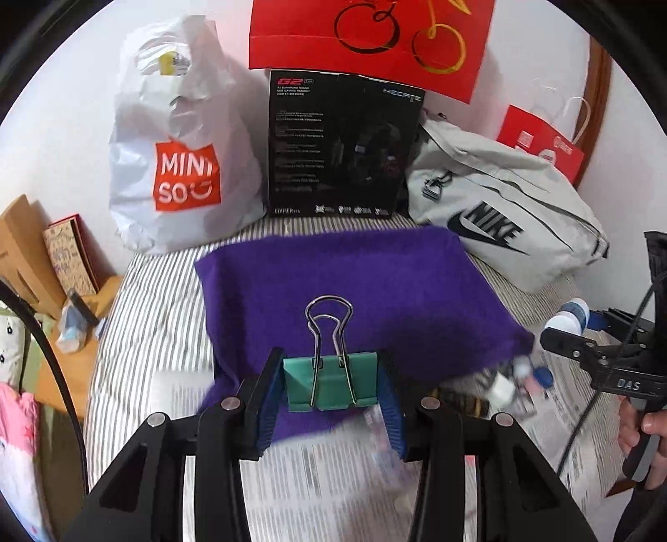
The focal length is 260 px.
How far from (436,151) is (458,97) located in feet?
0.31

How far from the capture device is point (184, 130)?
0.579 feet

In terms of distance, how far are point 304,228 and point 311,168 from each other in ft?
0.31

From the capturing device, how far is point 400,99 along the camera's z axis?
10.27 inches

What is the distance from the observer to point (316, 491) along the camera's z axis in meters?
0.16

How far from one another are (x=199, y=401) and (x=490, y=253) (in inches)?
17.00

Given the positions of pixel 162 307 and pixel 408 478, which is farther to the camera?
pixel 162 307

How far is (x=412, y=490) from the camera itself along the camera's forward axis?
0.535 feet

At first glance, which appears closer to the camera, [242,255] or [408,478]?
[408,478]

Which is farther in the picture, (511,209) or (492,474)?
(511,209)

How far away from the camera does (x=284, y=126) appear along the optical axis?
0.28m

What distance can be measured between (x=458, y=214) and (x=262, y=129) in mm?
314

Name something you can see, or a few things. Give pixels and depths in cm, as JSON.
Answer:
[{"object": "grey Nike bag", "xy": [500, 208], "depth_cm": 30.6}, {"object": "teal binder clip", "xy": [331, 382], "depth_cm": 10.3}, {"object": "striped bedsheet", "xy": [146, 316], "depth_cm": 25.0}, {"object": "black headset box", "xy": [342, 146], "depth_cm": 30.9}, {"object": "purple cloth", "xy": [354, 287], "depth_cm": 30.4}, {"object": "white Miniso bag", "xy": [183, 166], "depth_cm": 21.8}]

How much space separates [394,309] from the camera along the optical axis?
28.8cm

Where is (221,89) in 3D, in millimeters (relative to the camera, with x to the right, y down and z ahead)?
(-109, -203, 183)

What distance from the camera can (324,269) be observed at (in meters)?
0.32

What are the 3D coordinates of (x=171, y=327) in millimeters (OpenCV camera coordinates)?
(-177, 43, 247)

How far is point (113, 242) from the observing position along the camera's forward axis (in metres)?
0.44
